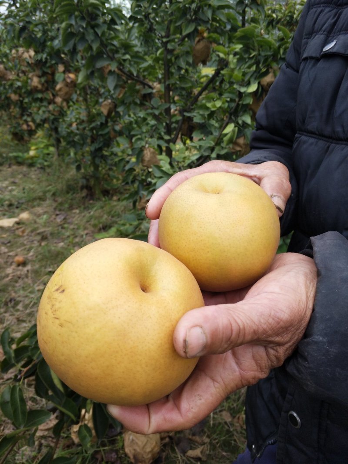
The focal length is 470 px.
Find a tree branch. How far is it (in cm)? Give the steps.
Pixel: (196, 98)
Edges: (172, 141), (225, 61)
Apparent size = sqrt((225 - 172)^2 + (141 - 61)^2) = 96 px
Real size: about 27.0 cm
Distance from the camera = focal length * real size / apparent size = 470 * 27.0 / 96 = 132.2 cm
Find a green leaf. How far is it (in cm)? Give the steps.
Pixel: (18, 406)
Edges: (15, 385), (21, 427)
Apparent size = sqrt((21 - 15)^2 + (427 - 385)^2) = 42 px
Real size: about 6.0 cm
Distance from the camera = focal length * real size / apparent size = 470 * 6.0 / 42 = 67.1 cm
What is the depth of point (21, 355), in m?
0.77
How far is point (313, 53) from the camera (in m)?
0.66
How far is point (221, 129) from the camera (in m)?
1.17
